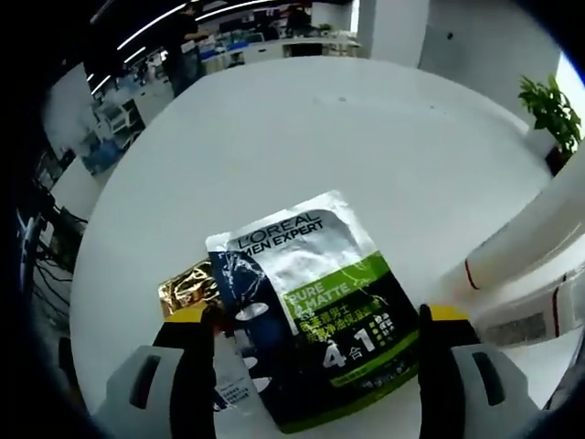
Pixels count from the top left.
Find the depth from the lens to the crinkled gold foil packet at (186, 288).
124 mm

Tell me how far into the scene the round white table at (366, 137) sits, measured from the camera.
215 mm

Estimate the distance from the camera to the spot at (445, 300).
113 mm

